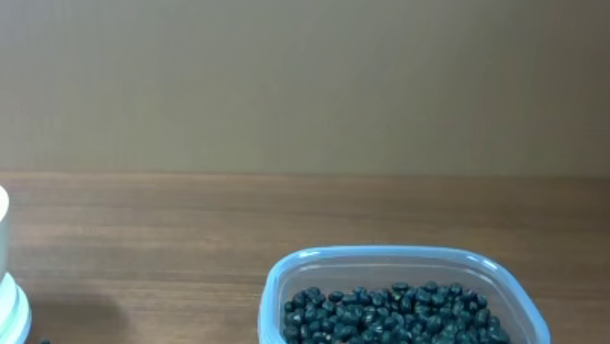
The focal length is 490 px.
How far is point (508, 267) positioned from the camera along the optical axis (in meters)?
0.45

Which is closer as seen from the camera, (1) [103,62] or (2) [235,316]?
(2) [235,316]

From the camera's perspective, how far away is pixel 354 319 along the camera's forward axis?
1.008ft

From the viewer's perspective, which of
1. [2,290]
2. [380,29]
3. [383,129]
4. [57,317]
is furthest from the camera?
[383,129]

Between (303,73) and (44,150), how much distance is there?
345 millimetres

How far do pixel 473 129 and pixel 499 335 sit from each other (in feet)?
1.23

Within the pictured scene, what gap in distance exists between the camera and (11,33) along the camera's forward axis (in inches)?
22.07

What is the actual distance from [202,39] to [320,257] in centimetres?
34.2

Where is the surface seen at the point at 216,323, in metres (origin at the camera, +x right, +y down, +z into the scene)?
(-0.069, 0.118, 0.373)

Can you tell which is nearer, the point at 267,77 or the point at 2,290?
the point at 2,290

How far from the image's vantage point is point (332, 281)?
33.9cm

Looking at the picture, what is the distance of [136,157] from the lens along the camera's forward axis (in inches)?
24.63

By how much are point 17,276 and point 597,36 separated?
667 millimetres

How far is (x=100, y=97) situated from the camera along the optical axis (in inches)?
23.35

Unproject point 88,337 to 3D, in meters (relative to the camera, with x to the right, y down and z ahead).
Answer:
(-0.162, 0.124, 0.355)

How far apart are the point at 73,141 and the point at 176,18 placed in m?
0.21

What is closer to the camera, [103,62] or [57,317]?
[57,317]

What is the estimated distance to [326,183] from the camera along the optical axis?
61.1cm

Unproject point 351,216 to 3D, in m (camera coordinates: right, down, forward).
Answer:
(0.051, 0.049, 0.535)

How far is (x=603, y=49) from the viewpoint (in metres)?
0.59

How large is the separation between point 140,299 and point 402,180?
35.9 cm

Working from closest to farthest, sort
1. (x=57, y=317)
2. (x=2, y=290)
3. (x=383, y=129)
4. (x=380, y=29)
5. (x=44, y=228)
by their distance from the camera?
(x=2, y=290)
(x=57, y=317)
(x=44, y=228)
(x=380, y=29)
(x=383, y=129)

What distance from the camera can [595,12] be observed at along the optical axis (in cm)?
57.2
